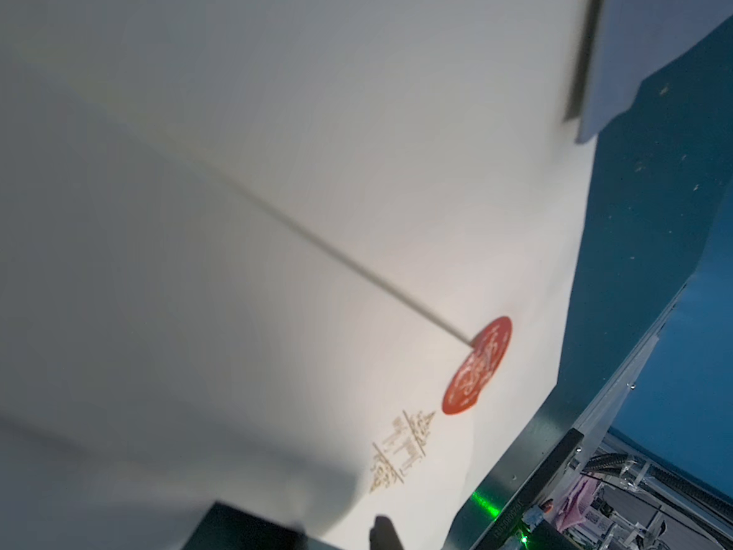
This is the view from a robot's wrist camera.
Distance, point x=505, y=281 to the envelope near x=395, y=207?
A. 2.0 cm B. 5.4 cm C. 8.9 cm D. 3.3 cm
B.
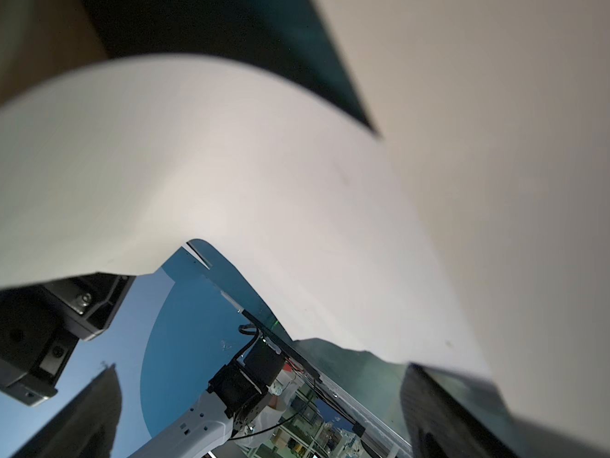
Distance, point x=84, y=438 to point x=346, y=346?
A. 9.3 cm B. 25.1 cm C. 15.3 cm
A.
